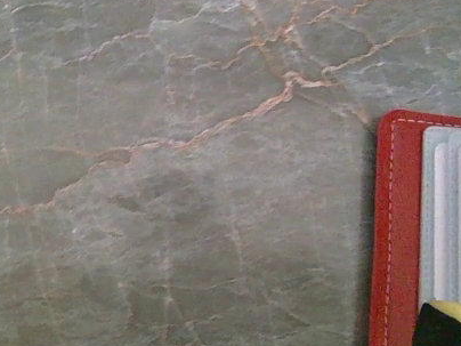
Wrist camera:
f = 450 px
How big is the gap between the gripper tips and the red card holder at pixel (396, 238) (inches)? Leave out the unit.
2.9
